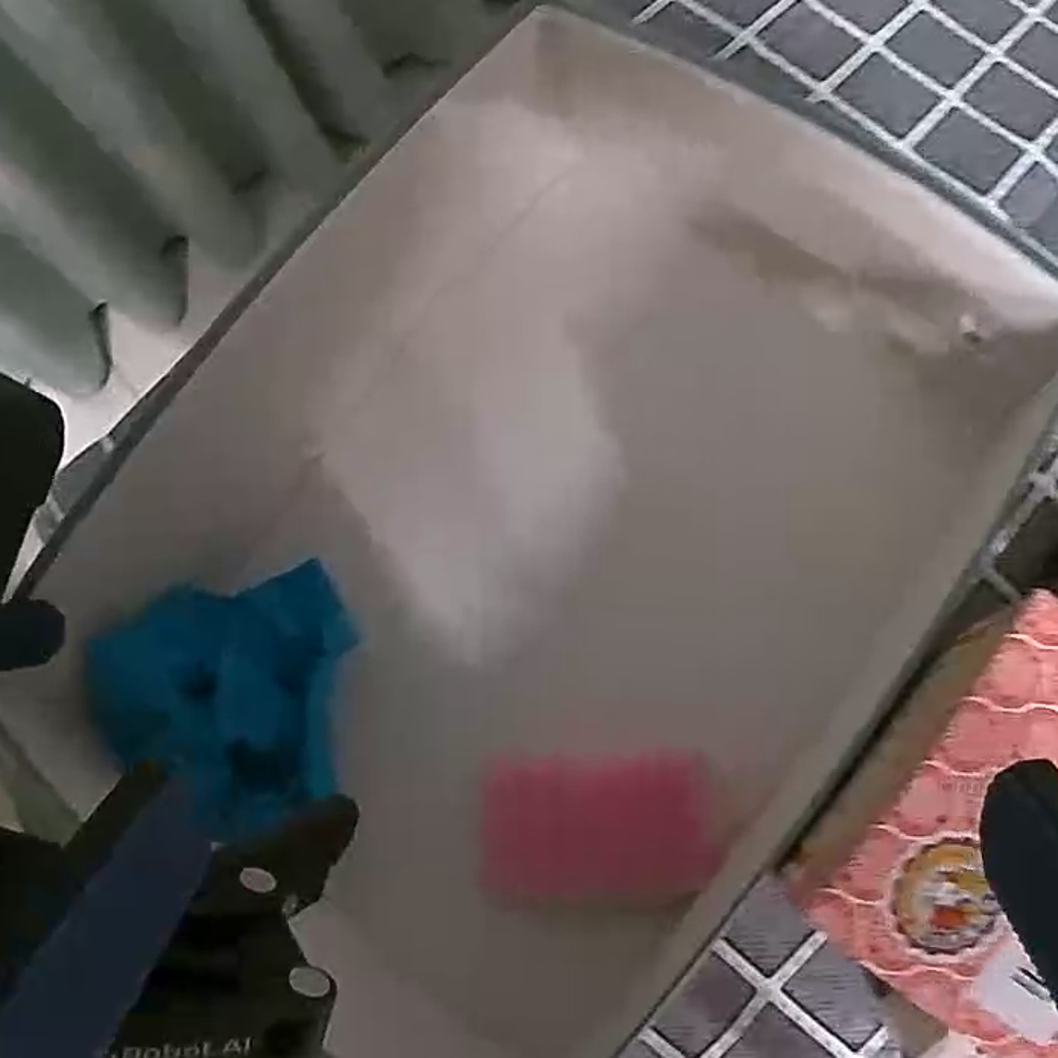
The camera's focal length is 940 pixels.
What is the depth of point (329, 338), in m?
0.309
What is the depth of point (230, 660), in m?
0.279
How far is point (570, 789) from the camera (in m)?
0.290
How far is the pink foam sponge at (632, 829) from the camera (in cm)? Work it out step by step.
Real size ≈ 7.5 cm
Opposite edges: (483, 839), (715, 824)
Apparent size = √((715 - 483)² + (839 - 824)²) = 232 px
Depth = focal length · real size / apparent size = 940 · 7.5 / 232 = 30.4 cm
